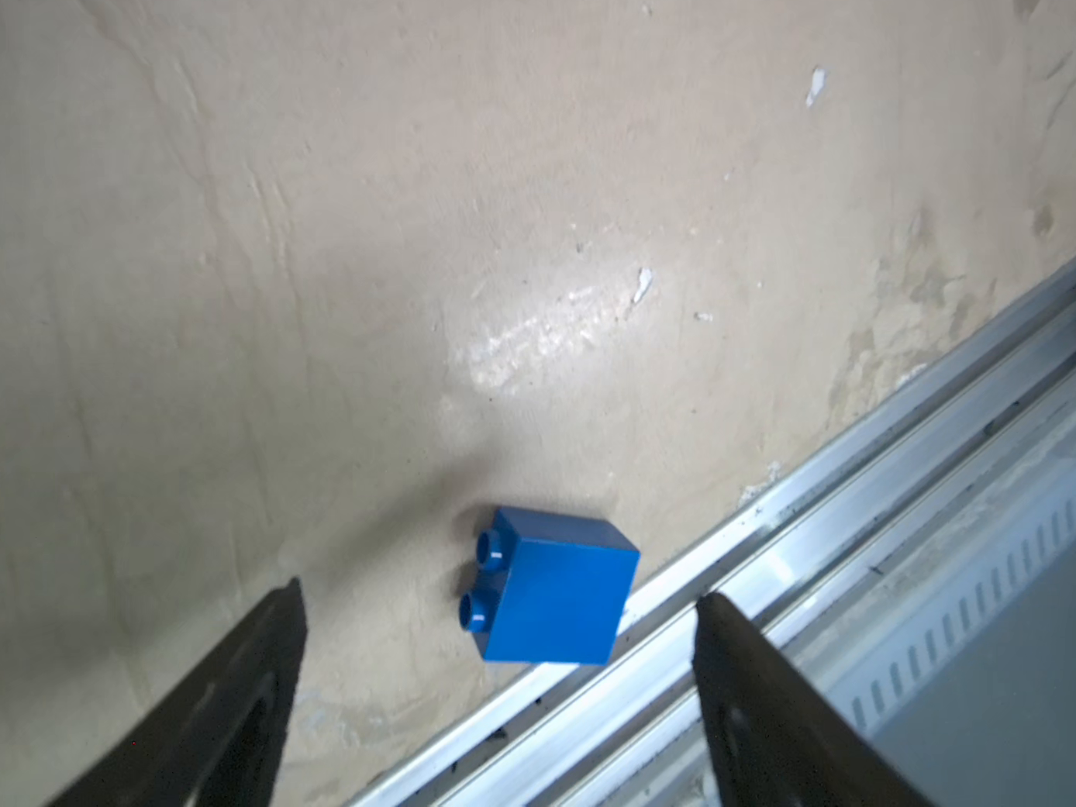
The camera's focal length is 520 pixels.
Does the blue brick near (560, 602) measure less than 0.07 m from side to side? Yep.
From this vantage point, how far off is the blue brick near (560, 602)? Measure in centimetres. 13.3
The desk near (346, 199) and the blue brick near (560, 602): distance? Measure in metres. 0.106
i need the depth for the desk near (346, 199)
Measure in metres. 0.117
